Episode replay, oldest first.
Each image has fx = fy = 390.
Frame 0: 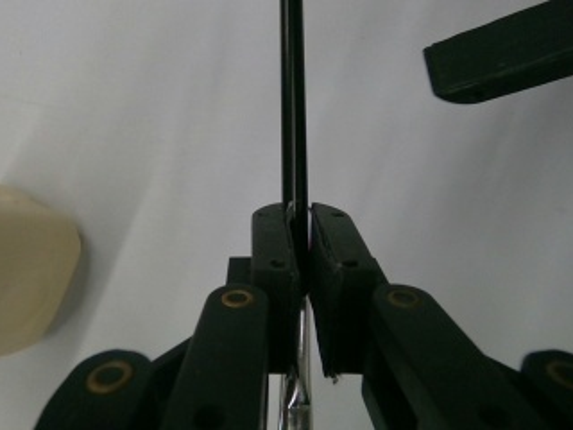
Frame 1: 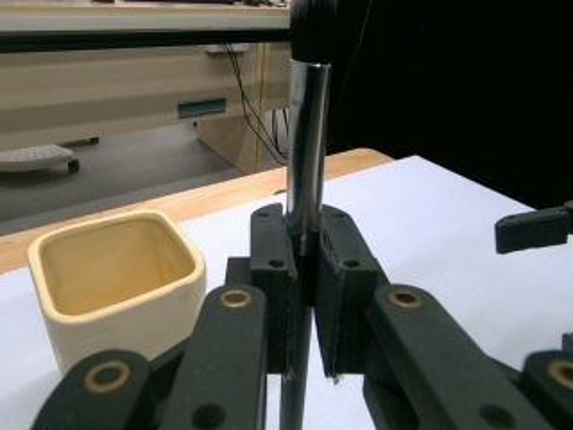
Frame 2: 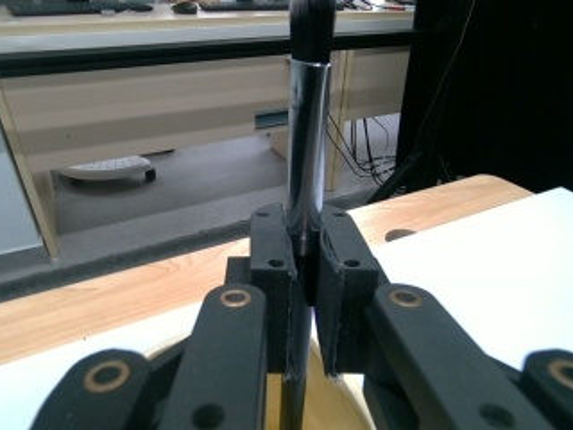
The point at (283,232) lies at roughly 10 centimetres from the camera.
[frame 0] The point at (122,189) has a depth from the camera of 22 centimetres.
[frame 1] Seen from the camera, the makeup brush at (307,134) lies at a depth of 9 centimetres.
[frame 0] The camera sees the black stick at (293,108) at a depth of 9 centimetres.
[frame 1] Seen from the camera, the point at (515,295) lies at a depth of 39 centimetres.
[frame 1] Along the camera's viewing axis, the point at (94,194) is 160 centimetres out.
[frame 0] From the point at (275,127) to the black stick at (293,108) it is 12 centimetres.
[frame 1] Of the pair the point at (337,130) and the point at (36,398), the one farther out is the point at (337,130).
